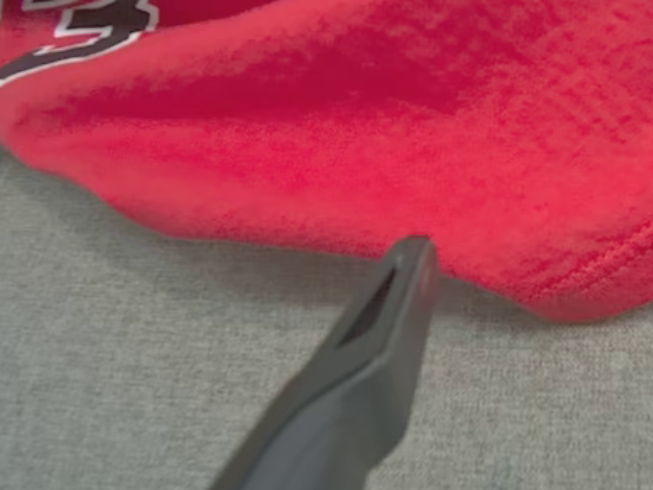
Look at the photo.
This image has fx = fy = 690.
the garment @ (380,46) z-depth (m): 0.156
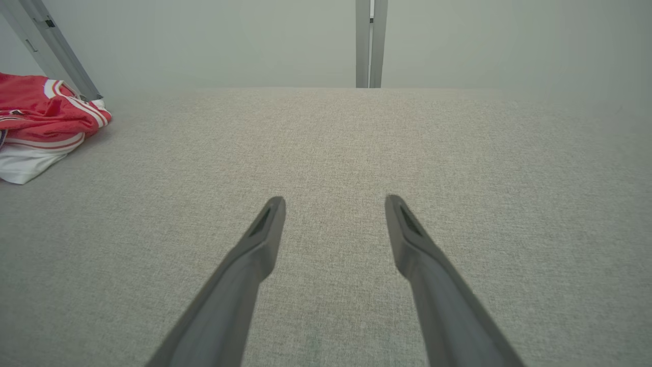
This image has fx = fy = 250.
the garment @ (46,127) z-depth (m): 0.308
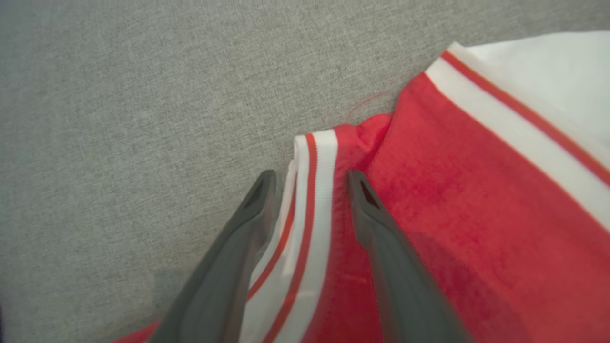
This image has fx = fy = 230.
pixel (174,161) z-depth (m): 0.121
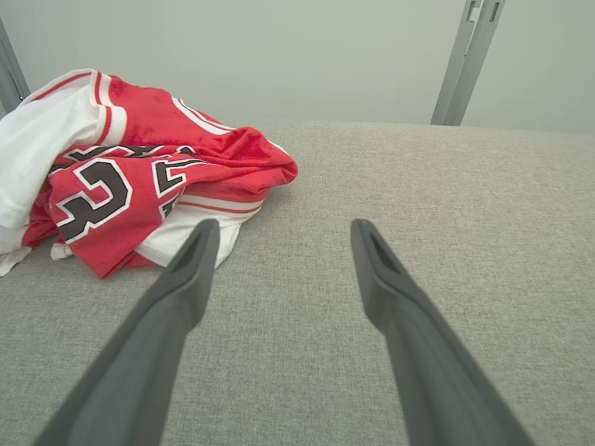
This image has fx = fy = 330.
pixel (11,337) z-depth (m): 0.206
